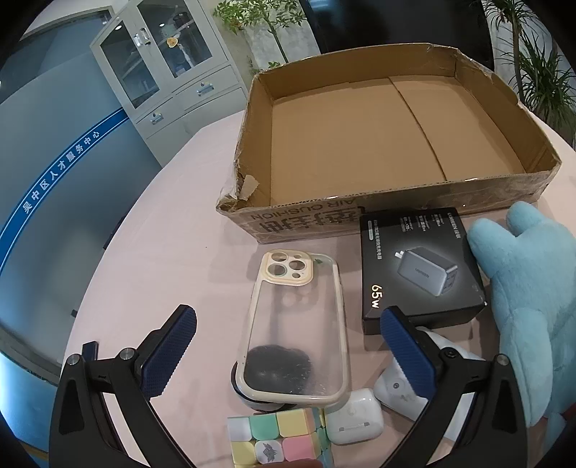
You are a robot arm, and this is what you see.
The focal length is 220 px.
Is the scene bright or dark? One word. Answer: Bright
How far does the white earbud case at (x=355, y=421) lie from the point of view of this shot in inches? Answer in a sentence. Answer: The camera is 4.4 in from the white earbud case at (x=355, y=421).
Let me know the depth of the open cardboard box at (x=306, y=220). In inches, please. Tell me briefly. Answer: 8.5 in from the camera.
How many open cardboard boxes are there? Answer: There is one open cardboard box.
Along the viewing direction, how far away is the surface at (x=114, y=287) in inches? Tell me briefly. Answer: Maybe 15.4 in.
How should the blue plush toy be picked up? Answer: Close the gripper gently around one of its soft limbs or its body and lift slowly, since it will squash and sag.
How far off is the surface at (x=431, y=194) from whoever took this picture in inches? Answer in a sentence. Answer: The depth is 6.2 in.
